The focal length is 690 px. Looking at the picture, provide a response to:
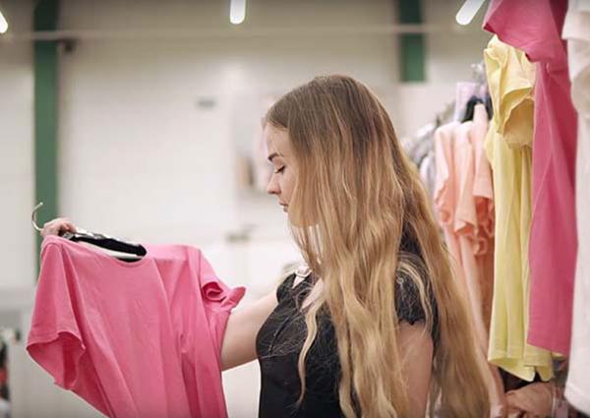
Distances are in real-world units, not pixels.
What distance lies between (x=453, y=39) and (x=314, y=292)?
410 centimetres

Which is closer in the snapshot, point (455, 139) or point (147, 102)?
point (455, 139)

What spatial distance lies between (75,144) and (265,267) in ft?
5.42

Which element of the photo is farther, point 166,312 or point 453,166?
point 453,166

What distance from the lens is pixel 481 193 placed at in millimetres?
1775

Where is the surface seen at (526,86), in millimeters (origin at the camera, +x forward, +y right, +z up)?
(1302, 435, 231)

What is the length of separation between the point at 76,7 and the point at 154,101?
37.4 inches

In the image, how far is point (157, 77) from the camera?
4.97m

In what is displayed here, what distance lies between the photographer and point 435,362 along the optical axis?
1.38 m

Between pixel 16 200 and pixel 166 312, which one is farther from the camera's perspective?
pixel 16 200

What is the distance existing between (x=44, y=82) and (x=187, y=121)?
1041 millimetres

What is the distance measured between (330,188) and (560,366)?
24.2 inches

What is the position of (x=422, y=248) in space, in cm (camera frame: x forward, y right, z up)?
(133, 24, -8)

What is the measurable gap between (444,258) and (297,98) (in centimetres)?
43

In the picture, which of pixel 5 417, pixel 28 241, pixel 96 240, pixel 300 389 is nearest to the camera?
pixel 300 389

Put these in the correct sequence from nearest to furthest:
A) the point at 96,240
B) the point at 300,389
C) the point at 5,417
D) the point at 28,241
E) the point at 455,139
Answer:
the point at 300,389, the point at 96,240, the point at 455,139, the point at 5,417, the point at 28,241

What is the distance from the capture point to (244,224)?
488cm

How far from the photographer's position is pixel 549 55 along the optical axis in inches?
41.4

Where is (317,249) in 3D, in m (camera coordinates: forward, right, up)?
(1.35, 0.04, -0.08)

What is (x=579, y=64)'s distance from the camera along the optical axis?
0.89m

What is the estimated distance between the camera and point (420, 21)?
5.06 m

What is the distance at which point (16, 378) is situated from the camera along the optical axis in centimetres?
373

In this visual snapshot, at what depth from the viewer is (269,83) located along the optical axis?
16.4 ft
